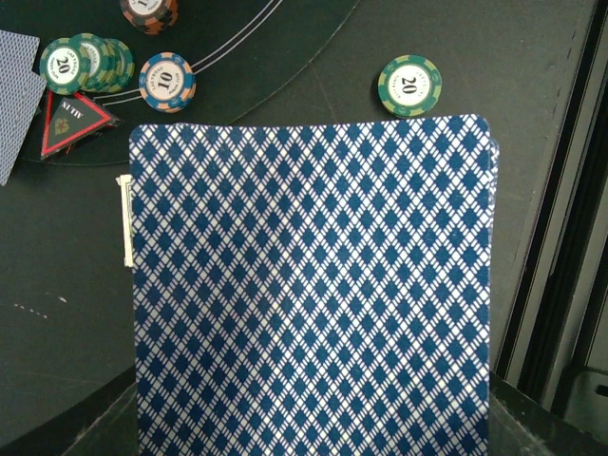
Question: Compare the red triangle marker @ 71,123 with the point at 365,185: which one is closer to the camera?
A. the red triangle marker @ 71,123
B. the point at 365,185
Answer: B.

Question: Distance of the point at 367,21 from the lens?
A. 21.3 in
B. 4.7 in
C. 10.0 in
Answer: C.

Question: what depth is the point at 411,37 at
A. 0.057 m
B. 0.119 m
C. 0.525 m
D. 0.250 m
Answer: D.

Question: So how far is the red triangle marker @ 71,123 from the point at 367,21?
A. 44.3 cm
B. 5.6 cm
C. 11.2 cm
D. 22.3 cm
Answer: D.

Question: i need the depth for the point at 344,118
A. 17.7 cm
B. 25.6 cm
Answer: B.

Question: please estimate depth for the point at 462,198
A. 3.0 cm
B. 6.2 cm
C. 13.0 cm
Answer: B.

